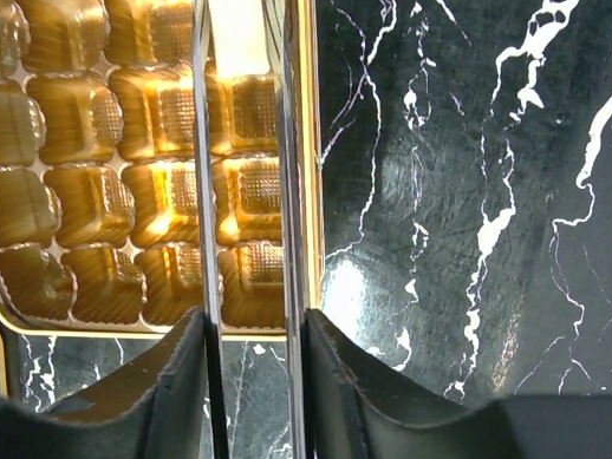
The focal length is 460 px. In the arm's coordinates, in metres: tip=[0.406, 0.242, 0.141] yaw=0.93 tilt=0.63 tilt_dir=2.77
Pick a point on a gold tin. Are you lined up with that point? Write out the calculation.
Gold tin: pixel (60, 67)
Where the gripper would land if lowered vertically: (300, 234)
Gap right in the image ≈ -0.115 m
Gap up in the image ≈ 0.090 m
Image right, in the arm's axes = (cos(yaw), sin(yaw)) = (cos(0.93), sin(0.93)) = (0.598, 0.802)
Image up, in the arm's axes = (-sin(yaw), cos(yaw)) = (-0.802, 0.598)
Move = gap right × image right + gap up × image up = -0.115 × (0.598, 0.802) + 0.090 × (-0.802, 0.598) = (-0.141, -0.038) m
Goal = tip + move = (0.406, 0.242) + (-0.141, -0.038) = (0.265, 0.204) m
Length of the move = √((-0.141)² + (-0.038)²) = 0.146 m
Lined up (within 0.02 m)? 0.146 ≥ 0.02, so no
